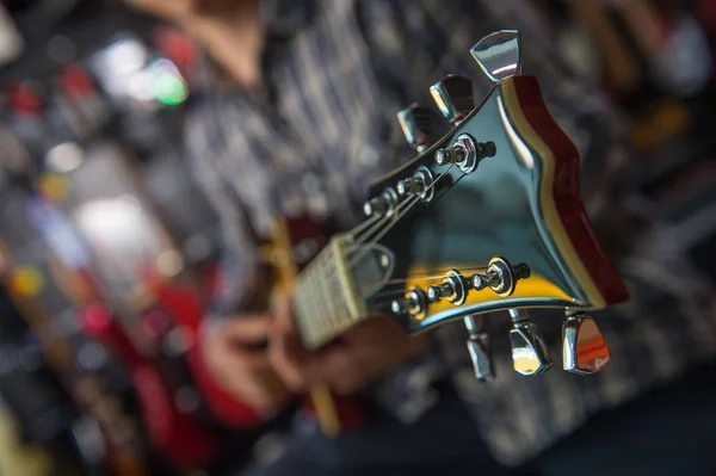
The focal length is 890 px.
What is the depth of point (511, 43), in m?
0.404
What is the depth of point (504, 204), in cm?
44.7
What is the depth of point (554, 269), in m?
0.420
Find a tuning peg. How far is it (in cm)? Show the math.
Location: (528, 345)
Endpoints: (516, 309), (536, 374)
Size in pixels = √((536 - 516)² + (374 - 309)²) = 68 px
Physical size ≈ 3.2 cm
Distance = focal length · physical size / size in pixels = 890 · 3.2 / 68 = 41.9 cm
